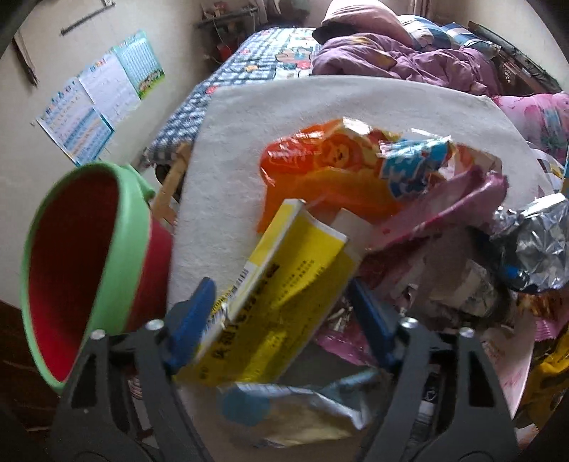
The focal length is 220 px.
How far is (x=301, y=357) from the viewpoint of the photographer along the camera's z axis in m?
0.111

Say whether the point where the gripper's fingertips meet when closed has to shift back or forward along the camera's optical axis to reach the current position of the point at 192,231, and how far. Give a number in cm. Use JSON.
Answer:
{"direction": "forward", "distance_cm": 2.5}

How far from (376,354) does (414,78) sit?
0.977 m

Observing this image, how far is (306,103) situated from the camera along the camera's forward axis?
0.701 ft

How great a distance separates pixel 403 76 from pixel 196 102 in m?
0.927

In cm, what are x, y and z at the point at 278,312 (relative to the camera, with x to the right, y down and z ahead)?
(-0.2, 3.9, 9.2)

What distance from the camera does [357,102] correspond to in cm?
20.9

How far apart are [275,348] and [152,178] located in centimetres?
160.6

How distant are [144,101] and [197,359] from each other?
1979mm

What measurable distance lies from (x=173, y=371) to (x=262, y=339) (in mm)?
47

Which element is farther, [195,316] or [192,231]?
[192,231]

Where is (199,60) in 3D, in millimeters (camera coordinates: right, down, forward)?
(-967, -1884, 1869)

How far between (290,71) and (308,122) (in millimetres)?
987

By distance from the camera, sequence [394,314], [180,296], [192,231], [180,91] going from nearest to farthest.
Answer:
[394,314] → [180,296] → [192,231] → [180,91]

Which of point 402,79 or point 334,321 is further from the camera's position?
point 402,79

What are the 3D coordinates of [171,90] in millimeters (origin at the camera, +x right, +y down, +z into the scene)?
(-1067, -1273, 1604)

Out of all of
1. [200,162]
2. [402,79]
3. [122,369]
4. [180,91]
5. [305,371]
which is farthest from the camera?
[180,91]

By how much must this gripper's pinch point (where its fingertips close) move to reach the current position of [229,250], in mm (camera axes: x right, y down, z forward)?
(-36, -17, 15)

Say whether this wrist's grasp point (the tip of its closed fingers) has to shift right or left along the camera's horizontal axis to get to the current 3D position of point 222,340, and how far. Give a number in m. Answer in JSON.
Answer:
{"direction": "left", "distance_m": 0.027}

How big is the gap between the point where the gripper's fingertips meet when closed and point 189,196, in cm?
10.6

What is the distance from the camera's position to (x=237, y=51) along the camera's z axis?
1.191 meters

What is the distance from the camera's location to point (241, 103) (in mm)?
227

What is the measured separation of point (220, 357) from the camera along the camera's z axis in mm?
85

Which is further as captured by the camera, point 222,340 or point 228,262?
point 228,262

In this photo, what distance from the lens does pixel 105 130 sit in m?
1.036

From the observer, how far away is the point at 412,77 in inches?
24.58

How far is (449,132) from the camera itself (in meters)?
0.182
